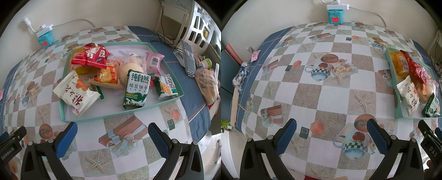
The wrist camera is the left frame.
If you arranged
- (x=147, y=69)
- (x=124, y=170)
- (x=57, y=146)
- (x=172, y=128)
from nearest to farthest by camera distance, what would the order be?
(x=57, y=146)
(x=124, y=170)
(x=172, y=128)
(x=147, y=69)

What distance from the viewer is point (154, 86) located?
0.664 feet

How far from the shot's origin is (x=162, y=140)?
6.5 centimetres

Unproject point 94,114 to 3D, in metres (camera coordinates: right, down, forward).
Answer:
(-0.037, 0.034, 0.174)

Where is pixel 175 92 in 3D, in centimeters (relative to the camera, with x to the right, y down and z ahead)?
(15.2, -1.3, 16.3)

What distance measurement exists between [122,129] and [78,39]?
0.415 metres

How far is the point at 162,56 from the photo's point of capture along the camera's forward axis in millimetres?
204

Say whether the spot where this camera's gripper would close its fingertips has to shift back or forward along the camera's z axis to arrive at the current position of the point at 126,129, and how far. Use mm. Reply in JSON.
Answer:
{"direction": "forward", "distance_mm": 31}

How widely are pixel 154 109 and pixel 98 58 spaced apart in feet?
0.544

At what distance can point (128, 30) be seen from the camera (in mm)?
362

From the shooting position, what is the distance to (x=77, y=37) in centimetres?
33.8

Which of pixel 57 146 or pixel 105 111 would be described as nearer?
pixel 57 146

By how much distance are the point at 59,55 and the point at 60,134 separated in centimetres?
33.6

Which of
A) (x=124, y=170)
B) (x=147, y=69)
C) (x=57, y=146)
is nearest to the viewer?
(x=57, y=146)

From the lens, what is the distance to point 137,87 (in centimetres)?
14.6

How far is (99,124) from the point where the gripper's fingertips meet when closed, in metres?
0.049

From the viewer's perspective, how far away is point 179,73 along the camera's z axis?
23.5 cm

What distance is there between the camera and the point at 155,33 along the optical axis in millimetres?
382

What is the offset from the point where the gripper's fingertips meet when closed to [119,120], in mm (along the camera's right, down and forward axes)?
(14, 11, 40)

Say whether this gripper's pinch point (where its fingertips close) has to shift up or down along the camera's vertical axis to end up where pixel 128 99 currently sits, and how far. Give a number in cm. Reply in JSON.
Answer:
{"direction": "up", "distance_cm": 3.3}

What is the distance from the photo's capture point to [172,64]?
254 millimetres

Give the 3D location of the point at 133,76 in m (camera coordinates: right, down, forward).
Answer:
(0.038, -0.037, 0.142)

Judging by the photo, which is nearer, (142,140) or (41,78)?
(142,140)

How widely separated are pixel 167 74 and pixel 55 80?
342 millimetres

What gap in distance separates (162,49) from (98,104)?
372 mm

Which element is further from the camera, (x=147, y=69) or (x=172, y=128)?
(x=147, y=69)

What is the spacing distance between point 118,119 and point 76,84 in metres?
0.108
